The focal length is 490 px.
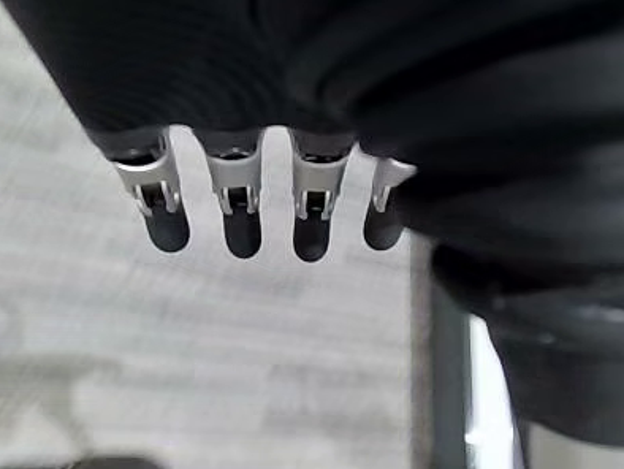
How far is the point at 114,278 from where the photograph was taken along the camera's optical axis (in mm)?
593

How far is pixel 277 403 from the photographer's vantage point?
620 millimetres

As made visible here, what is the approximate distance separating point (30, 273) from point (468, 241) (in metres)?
0.60

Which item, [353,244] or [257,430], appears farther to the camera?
[353,244]

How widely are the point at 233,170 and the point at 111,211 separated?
503mm

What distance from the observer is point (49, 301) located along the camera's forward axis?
556 mm

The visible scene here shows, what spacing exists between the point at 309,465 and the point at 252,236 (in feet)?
1.65

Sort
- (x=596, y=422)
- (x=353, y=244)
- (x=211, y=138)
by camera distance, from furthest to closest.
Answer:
(x=353, y=244) > (x=211, y=138) > (x=596, y=422)

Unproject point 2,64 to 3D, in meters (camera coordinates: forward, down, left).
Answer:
(0.628, -0.199, 0.370)

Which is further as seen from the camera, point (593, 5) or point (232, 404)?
point (232, 404)

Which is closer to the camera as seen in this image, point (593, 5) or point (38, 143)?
point (593, 5)

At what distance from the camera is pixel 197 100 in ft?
0.28

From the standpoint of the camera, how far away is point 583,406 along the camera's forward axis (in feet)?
0.20

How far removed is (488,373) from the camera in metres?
0.58

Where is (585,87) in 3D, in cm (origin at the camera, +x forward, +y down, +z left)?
(4.4, -1.2, -2.3)

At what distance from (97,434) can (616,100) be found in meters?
0.60

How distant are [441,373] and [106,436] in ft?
1.50

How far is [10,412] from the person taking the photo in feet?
1.65

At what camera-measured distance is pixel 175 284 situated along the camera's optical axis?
0.62m

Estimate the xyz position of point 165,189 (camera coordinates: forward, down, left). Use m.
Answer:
(0.166, -0.014, 0.048)

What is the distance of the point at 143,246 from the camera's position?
2.031ft

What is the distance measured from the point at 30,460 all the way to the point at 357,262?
48.3cm

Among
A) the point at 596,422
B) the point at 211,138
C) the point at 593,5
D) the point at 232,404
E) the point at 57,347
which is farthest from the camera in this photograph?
the point at 232,404
